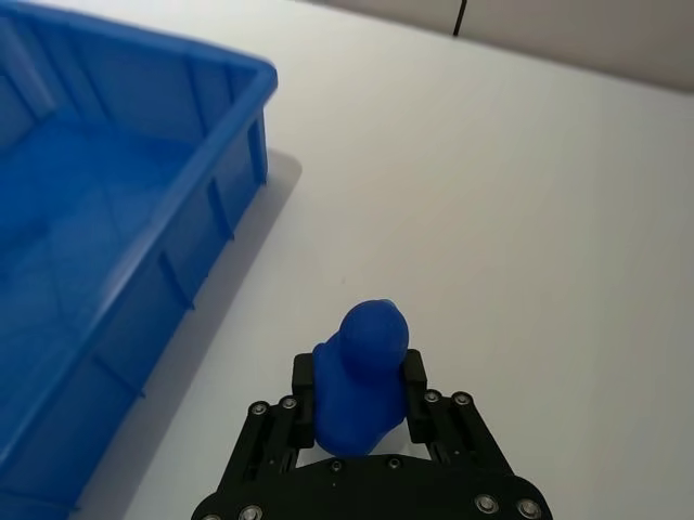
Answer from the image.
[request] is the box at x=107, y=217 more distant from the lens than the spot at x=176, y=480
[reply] Yes.
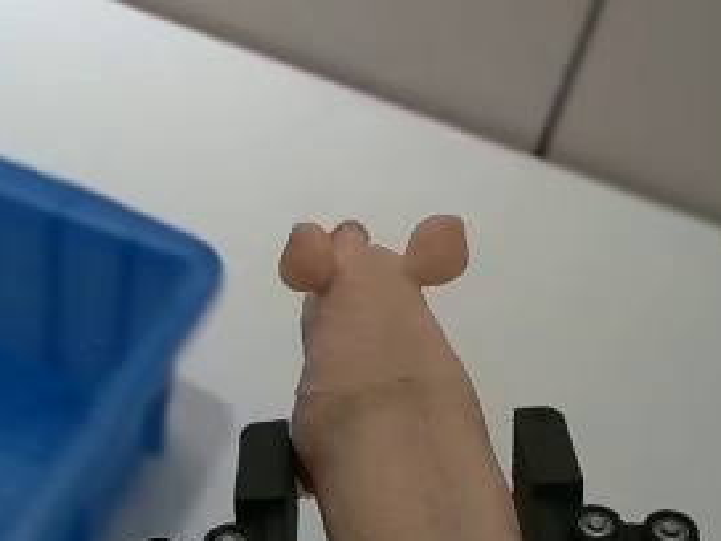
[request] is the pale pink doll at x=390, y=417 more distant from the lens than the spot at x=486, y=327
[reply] No.
